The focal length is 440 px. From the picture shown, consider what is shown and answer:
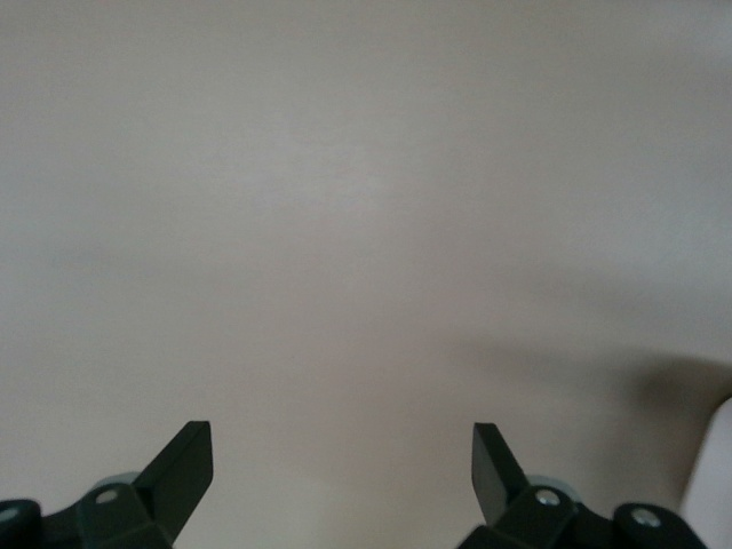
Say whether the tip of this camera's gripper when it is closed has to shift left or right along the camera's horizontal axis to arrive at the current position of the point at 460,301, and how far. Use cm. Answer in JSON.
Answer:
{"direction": "right", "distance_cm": 12.0}

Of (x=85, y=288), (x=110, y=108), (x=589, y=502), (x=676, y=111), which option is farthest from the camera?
(x=85, y=288)

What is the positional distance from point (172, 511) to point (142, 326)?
0.55 m

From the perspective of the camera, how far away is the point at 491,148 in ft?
1.68

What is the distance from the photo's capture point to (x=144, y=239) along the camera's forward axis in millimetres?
595

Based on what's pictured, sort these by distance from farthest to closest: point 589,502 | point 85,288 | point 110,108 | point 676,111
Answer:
point 85,288 → point 110,108 → point 589,502 → point 676,111

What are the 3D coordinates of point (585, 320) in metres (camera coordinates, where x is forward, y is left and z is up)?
(0.516, -0.252, -0.048)

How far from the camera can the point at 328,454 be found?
0.59 meters

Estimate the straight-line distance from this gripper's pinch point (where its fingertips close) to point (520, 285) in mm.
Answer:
410

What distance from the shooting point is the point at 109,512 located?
0.10 m

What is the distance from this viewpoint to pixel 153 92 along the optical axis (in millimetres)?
568

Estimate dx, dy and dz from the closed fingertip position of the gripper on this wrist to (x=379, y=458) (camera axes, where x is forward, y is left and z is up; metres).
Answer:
(0.414, -0.023, -0.171)

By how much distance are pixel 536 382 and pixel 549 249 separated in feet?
0.53

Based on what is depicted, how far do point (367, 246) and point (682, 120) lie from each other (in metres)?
0.37

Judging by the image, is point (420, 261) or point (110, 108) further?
point (110, 108)

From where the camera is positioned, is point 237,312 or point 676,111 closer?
point 676,111

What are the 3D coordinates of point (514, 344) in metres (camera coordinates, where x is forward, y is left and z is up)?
(0.533, -0.174, -0.079)

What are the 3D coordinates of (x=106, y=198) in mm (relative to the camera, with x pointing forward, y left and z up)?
(597, 356, 110)

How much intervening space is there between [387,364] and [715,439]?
36.9cm

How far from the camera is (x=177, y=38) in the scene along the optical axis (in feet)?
1.82

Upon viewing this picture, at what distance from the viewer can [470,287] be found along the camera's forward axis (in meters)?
0.53

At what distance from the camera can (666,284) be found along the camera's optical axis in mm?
497

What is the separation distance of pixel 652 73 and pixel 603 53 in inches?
2.22

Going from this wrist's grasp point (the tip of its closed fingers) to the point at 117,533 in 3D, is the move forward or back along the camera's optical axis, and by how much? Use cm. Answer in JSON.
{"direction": "back", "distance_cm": 7.5}

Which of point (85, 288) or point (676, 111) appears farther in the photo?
point (85, 288)

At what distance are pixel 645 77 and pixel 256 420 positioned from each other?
62.4 centimetres

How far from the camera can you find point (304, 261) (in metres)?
0.56
